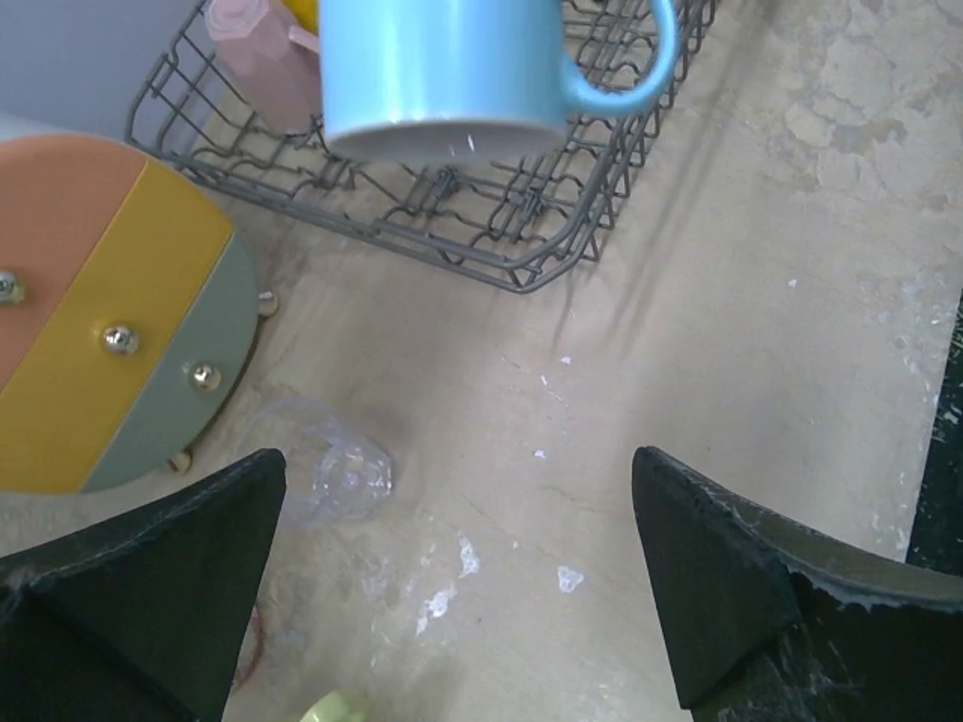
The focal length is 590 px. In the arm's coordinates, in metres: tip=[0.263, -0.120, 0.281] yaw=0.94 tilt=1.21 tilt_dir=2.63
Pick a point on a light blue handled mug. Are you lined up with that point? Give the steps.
Light blue handled mug: at (429, 81)
Going straight down, the gripper lands at: (598, 540)
Gap right in the image: about -0.001 m
Gap up in the image: about 0.105 m
Image right, in the arm's axes = (cos(yaw), sin(yaw)) = (cos(0.94), sin(0.94)) = (0.590, 0.808)
Image up, in the arm's axes = (-sin(yaw), cos(yaw)) = (-0.808, 0.590)
Move = gap right * image right + gap up * image up = -0.001 * (0.590, 0.808) + 0.105 * (-0.808, 0.590) = (-0.085, 0.061) m
Goal = tip + move = (0.263, -0.120) + (-0.085, 0.061) = (0.178, -0.059) m
Distance to move = sqrt((-0.085)^2 + 0.061^2) = 0.105 m
Lined up (within 0.02 m)? 0.105 >= 0.02, so no
